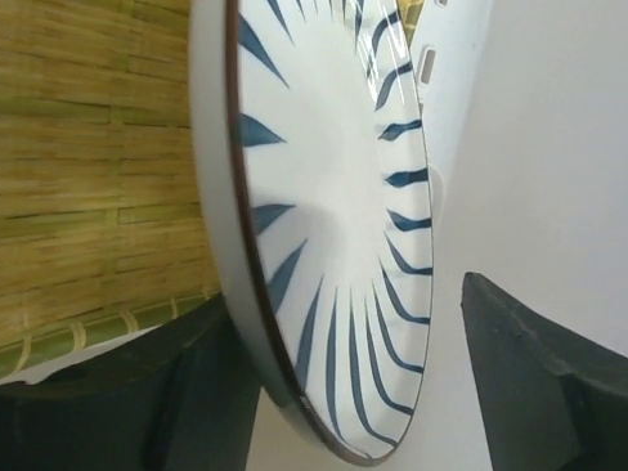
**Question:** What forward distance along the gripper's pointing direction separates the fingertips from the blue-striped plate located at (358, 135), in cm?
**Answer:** 6.0 cm

